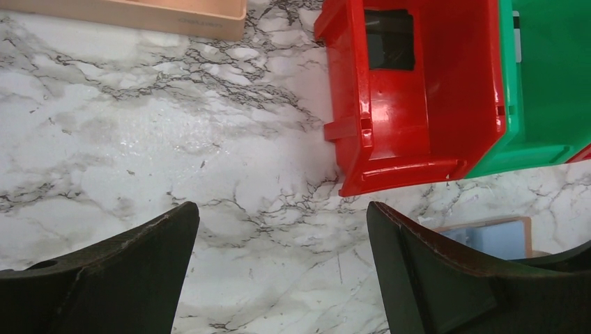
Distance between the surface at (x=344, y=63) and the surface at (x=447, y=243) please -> About 17.5 cm
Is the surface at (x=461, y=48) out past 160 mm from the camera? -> Yes
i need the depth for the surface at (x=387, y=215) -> About 12.1 cm
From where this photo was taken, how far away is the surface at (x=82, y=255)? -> About 8.1 cm
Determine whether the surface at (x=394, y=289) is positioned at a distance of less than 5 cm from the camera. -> No
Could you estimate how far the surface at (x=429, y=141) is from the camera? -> About 29.8 cm
